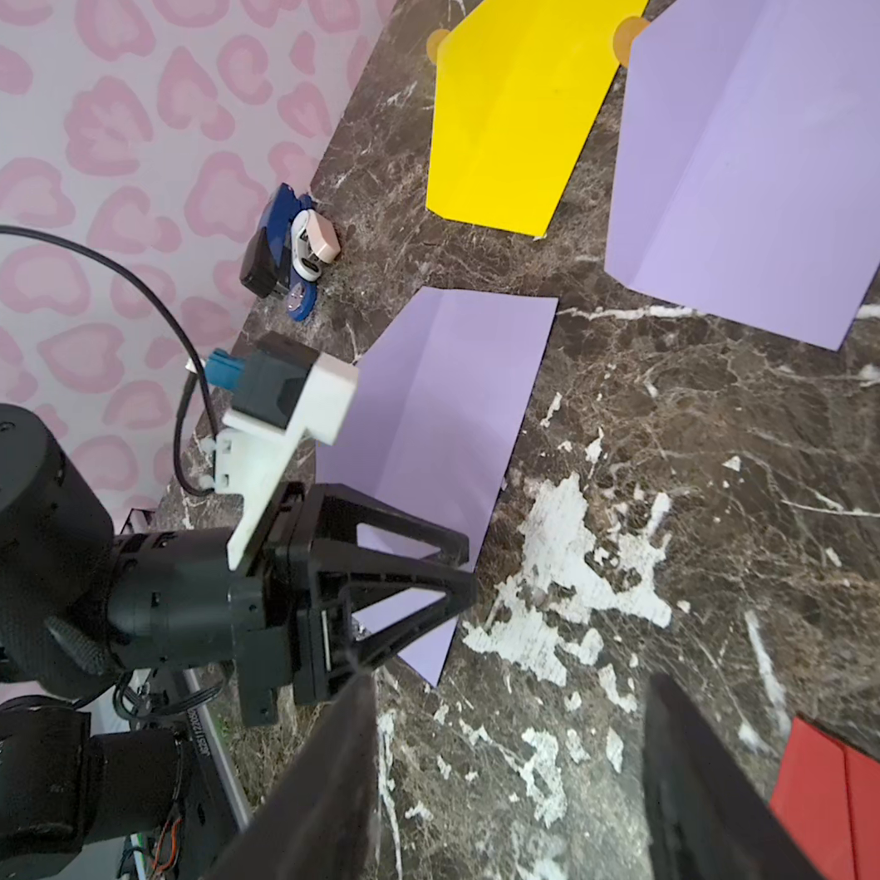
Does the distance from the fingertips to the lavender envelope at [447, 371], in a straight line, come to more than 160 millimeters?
Yes
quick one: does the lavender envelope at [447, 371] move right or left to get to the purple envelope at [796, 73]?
Right
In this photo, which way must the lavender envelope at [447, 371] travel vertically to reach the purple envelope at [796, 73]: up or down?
Up
